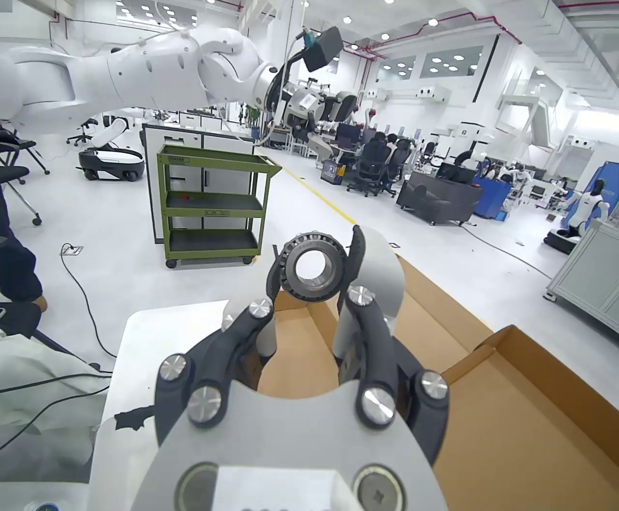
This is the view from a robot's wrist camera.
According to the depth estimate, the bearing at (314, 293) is 12 cm from the camera.
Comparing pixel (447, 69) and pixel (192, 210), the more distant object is pixel (447, 69).
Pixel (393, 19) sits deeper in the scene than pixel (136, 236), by 262 cm.
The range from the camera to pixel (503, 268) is 226 cm.
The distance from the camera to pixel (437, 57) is 492 cm.
